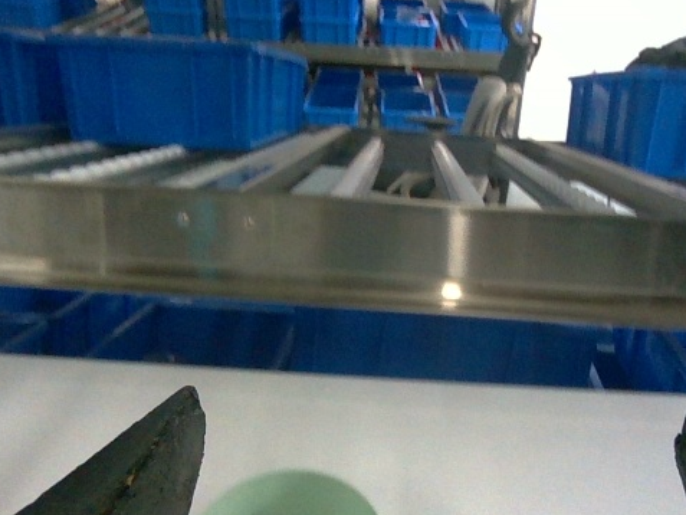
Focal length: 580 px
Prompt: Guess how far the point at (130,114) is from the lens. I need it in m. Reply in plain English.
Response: The range from the camera to the point at (130,114) is 0.980 metres.

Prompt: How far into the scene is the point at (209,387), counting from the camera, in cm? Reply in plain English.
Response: The camera sees the point at (209,387) at a depth of 54.4 centimetres.

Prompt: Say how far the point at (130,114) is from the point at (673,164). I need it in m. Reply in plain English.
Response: The 3D distance between the point at (130,114) and the point at (673,164) comes to 0.883 metres.

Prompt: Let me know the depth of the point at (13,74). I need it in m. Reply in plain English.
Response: The depth of the point at (13,74) is 0.977 metres.

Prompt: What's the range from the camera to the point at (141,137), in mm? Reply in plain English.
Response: The distance from the camera to the point at (141,137) is 993 millimetres.

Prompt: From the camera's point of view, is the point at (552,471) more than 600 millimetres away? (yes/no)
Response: no

